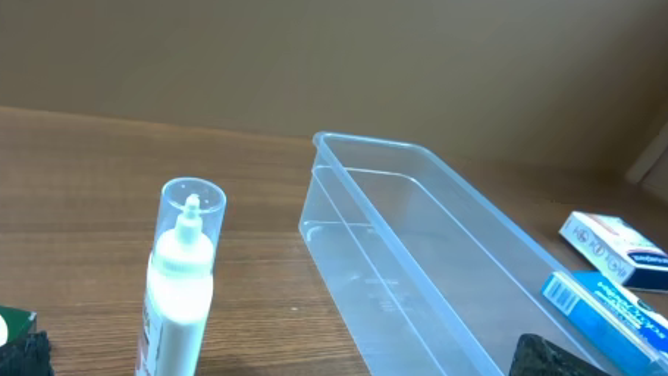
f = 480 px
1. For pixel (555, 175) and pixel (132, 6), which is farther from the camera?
pixel (555, 175)
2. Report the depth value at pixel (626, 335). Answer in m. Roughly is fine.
0.31
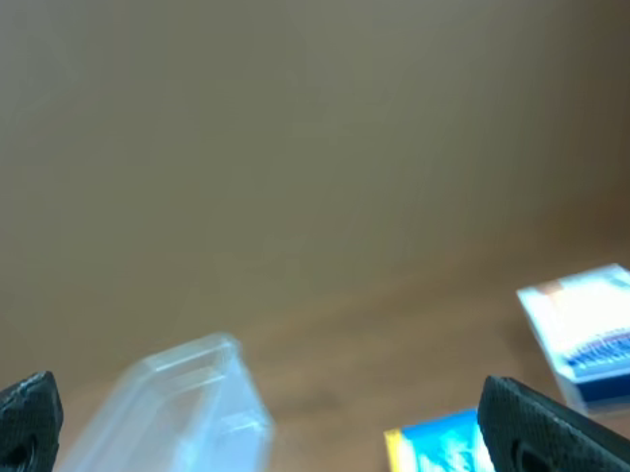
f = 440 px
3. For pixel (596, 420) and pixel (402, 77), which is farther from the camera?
pixel (402, 77)
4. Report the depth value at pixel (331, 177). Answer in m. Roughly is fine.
0.59
